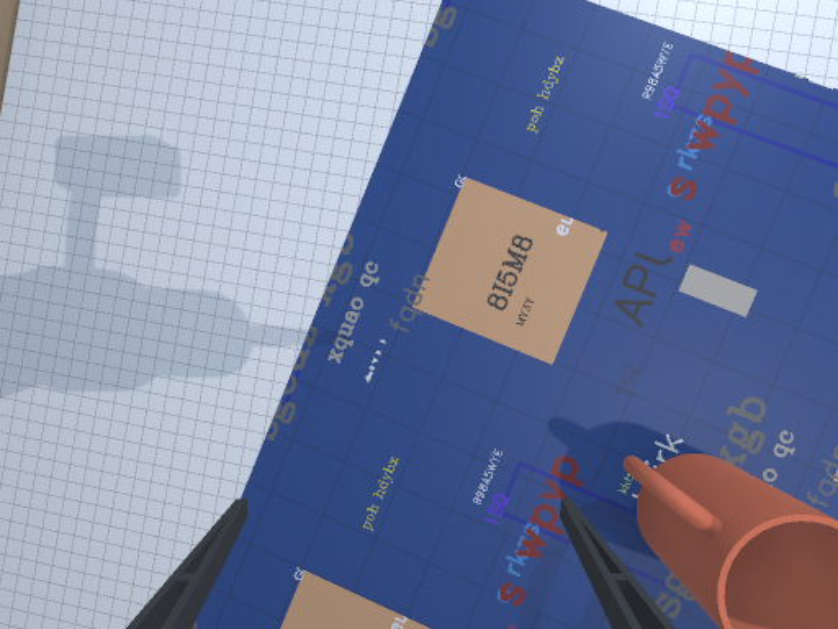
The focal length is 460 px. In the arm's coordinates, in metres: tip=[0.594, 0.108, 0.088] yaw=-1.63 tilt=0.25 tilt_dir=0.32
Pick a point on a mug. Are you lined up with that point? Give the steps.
Mug: pixel (765, 570)
Where the gripper would land: (431, 400)
Gap right in the image ≈ 0.194 m
Gap up in the image ≈ -0.088 m
Image right, in the arm's axes = (cos(yaw), sin(yaw)) = (cos(-1.63), sin(-1.63)) = (-0.059, -0.998)
Image up, in the arm's axes = (-sin(yaw), cos(yaw)) = (0.998, -0.059)
Move = gap right × image right + gap up × image up = 0.194 × (-0.059, -0.998) + (-0.088) × (0.998, -0.059) = (-0.099, -0.188) m
Target = tip + move = (0.594, 0.108) + (-0.099, -0.188) = (0.495, -0.080) m
Length of the move = √((-0.099)² + (-0.188)²) = 0.212 m
Lined up (within 0.02 m)? 0.212 ≥ 0.02, so no
